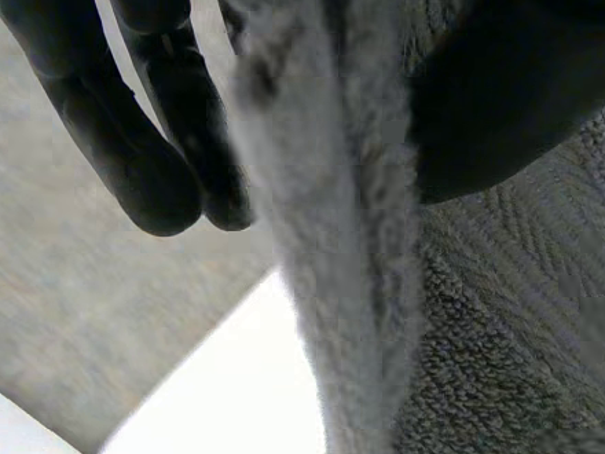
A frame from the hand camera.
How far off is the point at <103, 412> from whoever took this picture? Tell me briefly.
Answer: That's 68.7 centimetres.
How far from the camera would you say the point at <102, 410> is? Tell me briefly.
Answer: I'd say 68.6 centimetres.
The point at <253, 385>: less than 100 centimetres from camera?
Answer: yes
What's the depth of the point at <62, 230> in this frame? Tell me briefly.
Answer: Depth: 65.1 centimetres.
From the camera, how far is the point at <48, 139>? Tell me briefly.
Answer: Depth: 63.7 centimetres.
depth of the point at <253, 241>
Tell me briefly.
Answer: 71.5 centimetres.
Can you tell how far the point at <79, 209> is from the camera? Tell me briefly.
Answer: Its depth is about 65.3 centimetres.
